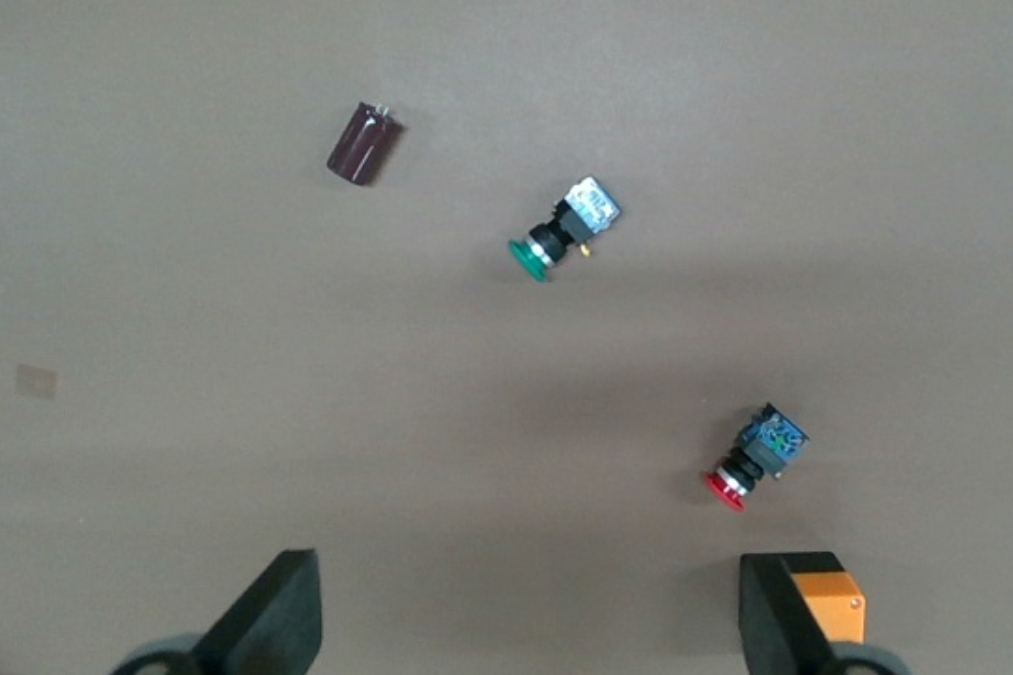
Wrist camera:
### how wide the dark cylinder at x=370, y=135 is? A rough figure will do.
approximately 3 centimeters

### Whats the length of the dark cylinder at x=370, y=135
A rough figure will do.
approximately 6 centimeters

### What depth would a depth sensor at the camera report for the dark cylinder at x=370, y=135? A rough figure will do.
approximately 49 centimeters

